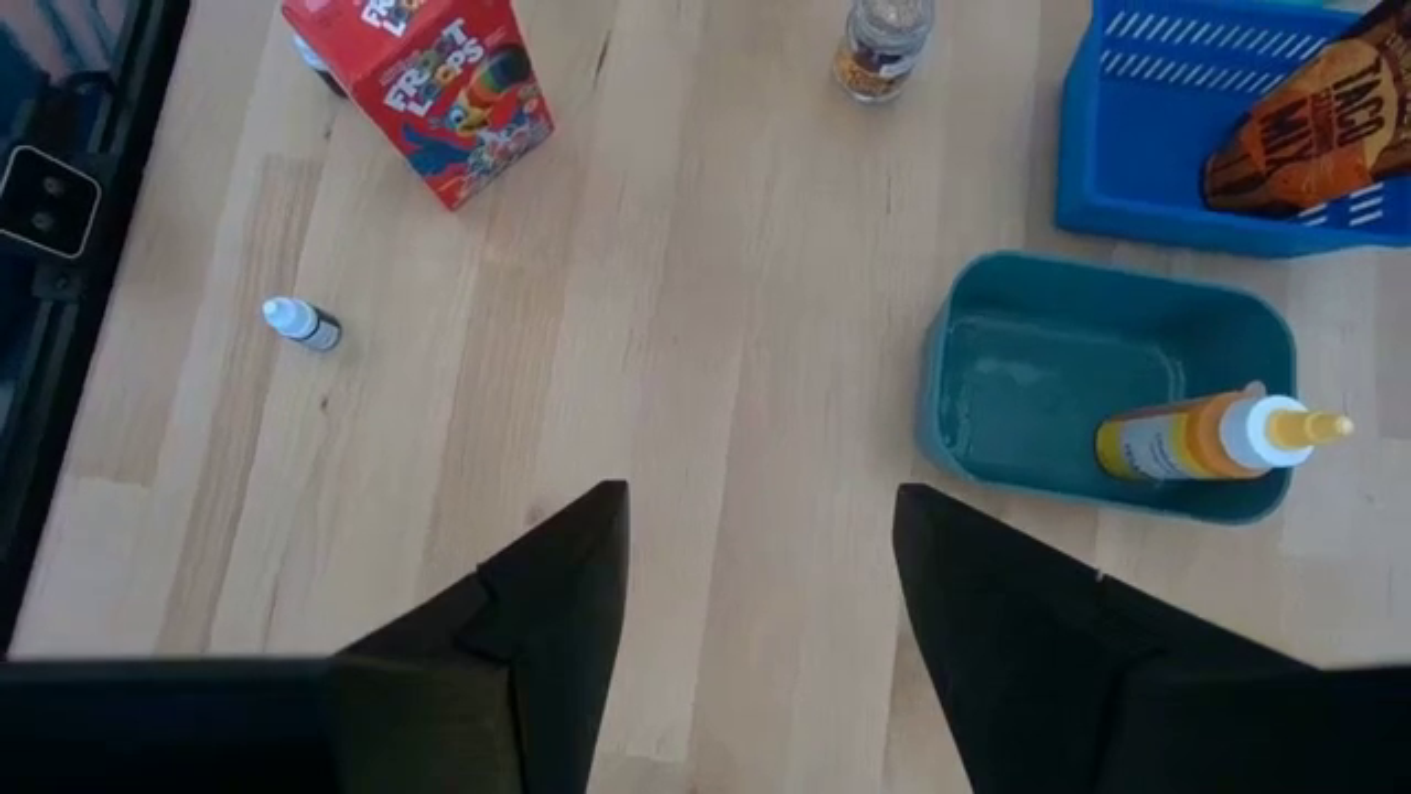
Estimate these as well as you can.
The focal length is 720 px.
The real width of the orange bottle at [1202, 444] is roughly 3.4cm.
Depth-wise, of the orange bottle at [1202, 444] and the teal bin at [1037, 365], the nearer is the orange bottle.
